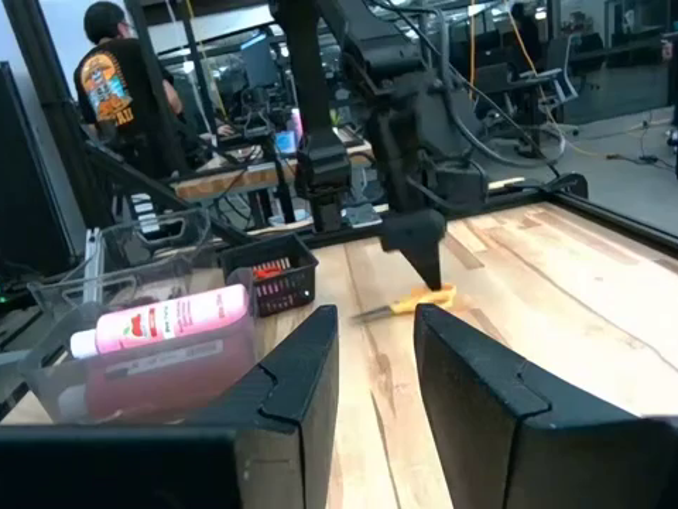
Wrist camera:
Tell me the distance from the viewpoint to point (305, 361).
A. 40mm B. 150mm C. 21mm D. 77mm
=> D
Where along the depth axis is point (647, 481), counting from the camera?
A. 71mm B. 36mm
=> B
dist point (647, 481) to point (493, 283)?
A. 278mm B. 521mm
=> B
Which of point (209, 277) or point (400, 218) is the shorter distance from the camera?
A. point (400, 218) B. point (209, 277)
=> A
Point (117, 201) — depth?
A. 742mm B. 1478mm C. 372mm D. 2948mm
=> A
